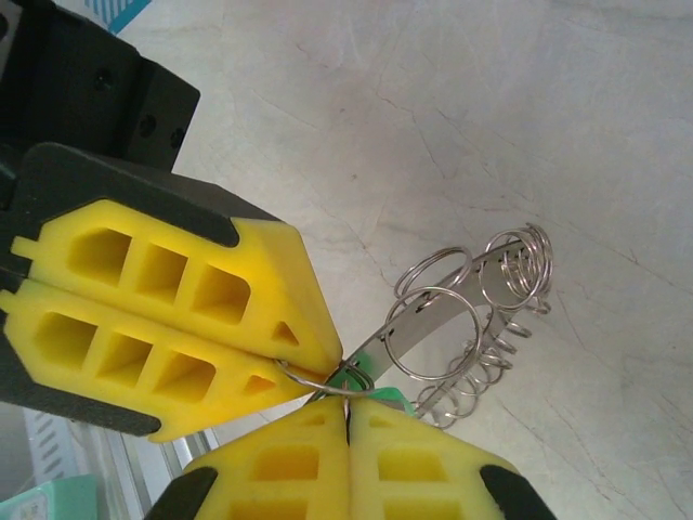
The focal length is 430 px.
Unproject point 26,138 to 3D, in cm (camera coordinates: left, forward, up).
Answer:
(7.3, 9.8, 2.9)

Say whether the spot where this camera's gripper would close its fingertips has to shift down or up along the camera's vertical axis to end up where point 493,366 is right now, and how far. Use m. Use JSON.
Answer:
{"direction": "down", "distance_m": 0.020}

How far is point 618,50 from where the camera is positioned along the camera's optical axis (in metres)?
0.25

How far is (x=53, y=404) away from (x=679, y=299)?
0.25m

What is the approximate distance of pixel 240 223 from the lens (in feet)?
0.27

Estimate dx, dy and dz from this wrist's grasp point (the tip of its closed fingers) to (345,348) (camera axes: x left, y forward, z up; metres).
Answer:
(-0.001, 0.166, -0.018)

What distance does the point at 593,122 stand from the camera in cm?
24.5

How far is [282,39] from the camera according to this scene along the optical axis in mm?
375

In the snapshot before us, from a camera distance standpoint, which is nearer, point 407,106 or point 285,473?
point 285,473

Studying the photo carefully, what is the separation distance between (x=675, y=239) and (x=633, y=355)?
6.3 centimetres

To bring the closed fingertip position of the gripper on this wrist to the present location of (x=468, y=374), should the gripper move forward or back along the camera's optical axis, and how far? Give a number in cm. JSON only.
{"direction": "forward", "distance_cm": 13.4}

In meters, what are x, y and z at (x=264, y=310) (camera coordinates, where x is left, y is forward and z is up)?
(0.016, 0.086, -0.010)

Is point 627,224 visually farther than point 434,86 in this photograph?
No

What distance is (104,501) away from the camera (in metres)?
0.28

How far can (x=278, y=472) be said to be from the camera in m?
0.07

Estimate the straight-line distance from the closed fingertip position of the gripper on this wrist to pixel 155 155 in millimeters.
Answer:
95

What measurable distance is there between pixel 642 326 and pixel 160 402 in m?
0.22

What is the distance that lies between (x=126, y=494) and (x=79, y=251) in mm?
274

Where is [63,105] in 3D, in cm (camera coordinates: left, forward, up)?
(6.7, 10.2, 3.8)

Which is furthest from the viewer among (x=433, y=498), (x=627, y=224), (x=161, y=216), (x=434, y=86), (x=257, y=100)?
(x=257, y=100)

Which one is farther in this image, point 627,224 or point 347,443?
point 627,224

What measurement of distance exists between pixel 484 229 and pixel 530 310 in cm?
5.4

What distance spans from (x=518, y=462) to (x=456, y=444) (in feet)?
0.55

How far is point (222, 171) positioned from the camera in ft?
1.14

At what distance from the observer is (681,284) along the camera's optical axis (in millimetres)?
204

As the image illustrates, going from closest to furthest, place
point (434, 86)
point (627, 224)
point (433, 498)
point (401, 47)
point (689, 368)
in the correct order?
1. point (433, 498)
2. point (689, 368)
3. point (627, 224)
4. point (434, 86)
5. point (401, 47)

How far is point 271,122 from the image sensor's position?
13.59 inches
